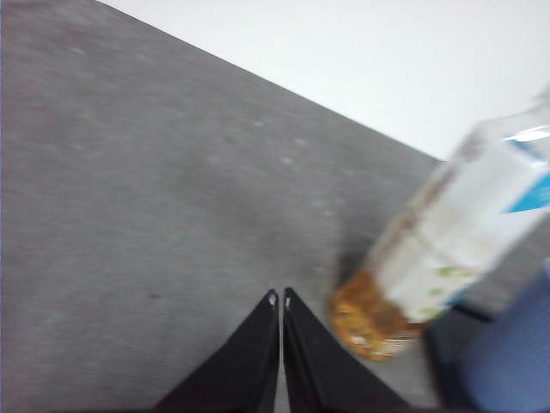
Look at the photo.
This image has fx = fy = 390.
Test item: indicate whether the bottle located at 485,197 is located left or right of the gripper. Answer in a sentence. Answer: For alignment with the bottle located at 485,197, the direction of travel is right.
